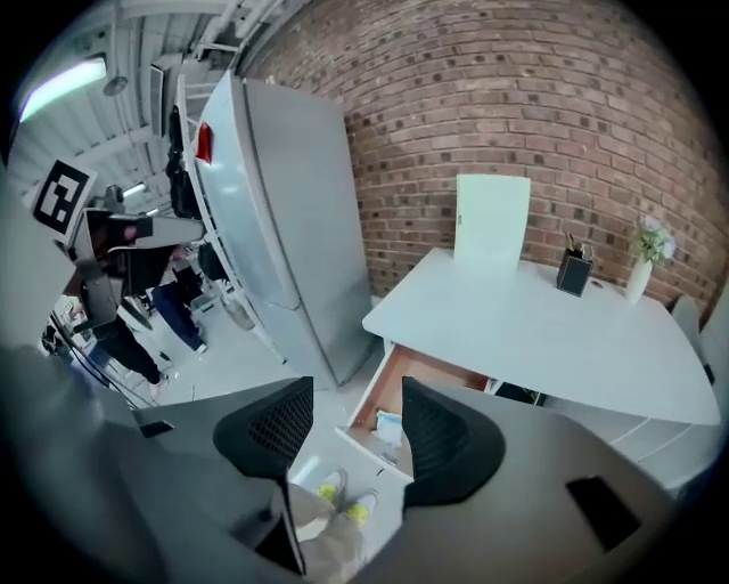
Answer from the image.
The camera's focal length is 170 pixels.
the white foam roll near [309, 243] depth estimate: Not in this picture.
